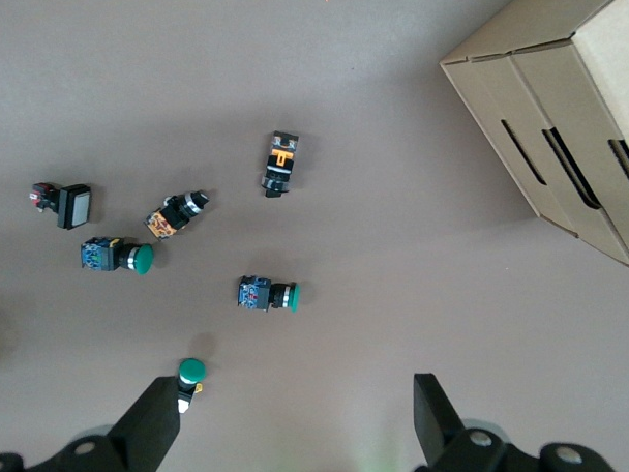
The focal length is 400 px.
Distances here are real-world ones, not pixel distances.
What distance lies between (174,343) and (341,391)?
26.2cm

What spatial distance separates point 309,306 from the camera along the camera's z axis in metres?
0.564

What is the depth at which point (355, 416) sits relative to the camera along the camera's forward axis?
25.02 inches

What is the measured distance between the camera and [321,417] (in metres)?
0.635

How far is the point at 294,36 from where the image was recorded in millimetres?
444

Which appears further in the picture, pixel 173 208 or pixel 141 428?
pixel 173 208

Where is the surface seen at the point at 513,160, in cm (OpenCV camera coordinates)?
(23.3, -8.8, 46.1)

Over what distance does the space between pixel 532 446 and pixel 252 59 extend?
74.1cm

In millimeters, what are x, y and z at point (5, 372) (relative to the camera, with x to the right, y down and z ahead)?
(-453, 200, 593)

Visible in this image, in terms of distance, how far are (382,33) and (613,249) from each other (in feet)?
1.072

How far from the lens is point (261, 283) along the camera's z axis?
0.532m

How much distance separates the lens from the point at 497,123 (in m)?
0.423

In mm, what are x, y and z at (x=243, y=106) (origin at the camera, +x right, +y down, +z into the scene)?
(-83, -152, 469)

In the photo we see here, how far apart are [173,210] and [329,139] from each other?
20.7cm

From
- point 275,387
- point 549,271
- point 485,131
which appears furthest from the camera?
point 275,387

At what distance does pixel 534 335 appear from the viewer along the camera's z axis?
0.588 meters

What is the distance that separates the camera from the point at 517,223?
1.722 feet

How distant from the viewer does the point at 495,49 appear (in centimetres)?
31.4

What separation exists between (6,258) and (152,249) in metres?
0.193

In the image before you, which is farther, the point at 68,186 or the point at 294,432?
the point at 294,432

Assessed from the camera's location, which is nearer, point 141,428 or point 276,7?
point 141,428

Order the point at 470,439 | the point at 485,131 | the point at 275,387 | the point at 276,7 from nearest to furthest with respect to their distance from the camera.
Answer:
the point at 470,439 → the point at 276,7 → the point at 485,131 → the point at 275,387

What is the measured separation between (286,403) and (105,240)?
35.5 cm
